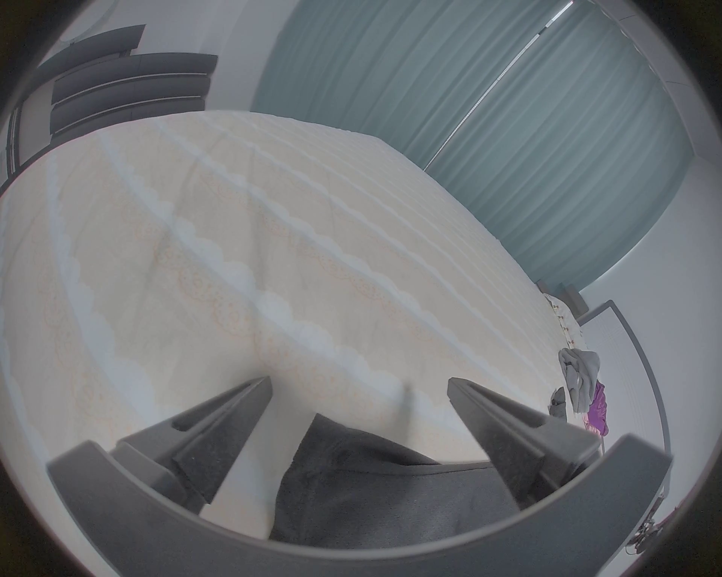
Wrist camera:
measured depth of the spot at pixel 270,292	10.8 cm.
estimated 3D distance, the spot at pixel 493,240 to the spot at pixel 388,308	97.0 cm.
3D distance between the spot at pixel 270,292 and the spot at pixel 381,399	9.0 cm.
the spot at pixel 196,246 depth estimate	9.6 cm.
